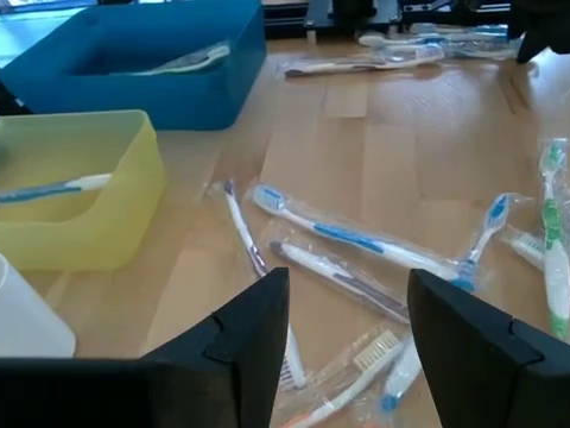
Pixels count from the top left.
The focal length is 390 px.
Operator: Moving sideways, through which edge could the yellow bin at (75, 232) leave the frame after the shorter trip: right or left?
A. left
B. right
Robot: A.
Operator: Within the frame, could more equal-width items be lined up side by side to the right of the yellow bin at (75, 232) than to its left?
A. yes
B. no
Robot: A.
